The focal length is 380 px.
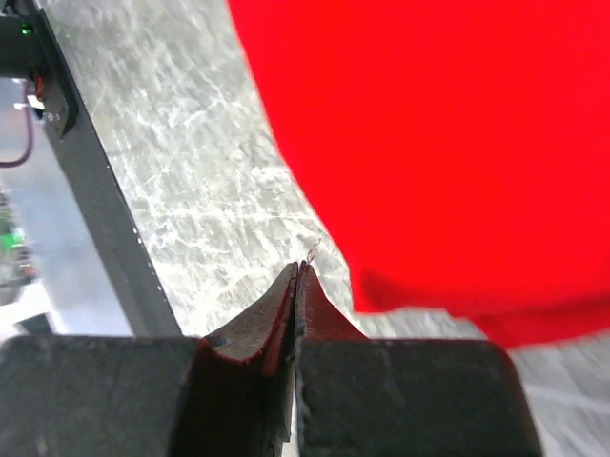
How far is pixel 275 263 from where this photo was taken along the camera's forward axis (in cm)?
24.8

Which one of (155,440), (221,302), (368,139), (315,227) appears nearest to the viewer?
(155,440)

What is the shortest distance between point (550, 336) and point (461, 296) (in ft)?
0.115

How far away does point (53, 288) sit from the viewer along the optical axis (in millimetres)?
664

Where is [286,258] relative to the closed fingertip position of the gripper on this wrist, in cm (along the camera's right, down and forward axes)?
(-1.1, 0.2, 9.1)

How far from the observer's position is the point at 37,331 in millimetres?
922

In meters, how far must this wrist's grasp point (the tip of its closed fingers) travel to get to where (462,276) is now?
0.070

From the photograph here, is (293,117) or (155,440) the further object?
(293,117)

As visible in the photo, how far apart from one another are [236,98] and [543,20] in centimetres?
16.7

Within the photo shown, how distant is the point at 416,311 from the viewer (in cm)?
18.7

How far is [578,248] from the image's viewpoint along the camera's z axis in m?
0.132

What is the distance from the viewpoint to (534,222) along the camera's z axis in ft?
0.458

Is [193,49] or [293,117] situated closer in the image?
[293,117]

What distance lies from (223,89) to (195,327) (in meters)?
0.219

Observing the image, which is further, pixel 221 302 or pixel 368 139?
pixel 221 302

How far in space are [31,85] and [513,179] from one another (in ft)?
1.713

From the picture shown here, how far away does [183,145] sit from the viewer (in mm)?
286

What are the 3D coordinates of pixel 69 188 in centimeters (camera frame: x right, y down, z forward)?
(-31.2, -4.8, 47.7)

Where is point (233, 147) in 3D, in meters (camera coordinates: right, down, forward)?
(-0.052, -0.052, 0.247)

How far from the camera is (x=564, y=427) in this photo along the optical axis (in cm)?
15.3

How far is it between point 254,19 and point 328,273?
0.140 m

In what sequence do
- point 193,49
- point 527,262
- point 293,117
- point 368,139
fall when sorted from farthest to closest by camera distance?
point 193,49 → point 293,117 → point 368,139 → point 527,262

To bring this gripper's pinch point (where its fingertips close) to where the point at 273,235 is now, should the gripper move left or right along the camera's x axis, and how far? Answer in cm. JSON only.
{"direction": "left", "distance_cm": 2.0}

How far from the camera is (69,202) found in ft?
1.607

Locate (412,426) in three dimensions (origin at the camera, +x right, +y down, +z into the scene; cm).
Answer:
(0.8, 1.6, 2.9)

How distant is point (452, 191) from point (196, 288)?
0.805 feet

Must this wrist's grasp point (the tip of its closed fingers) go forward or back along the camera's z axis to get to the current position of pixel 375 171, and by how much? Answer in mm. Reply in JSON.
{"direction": "forward", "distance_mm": 24}
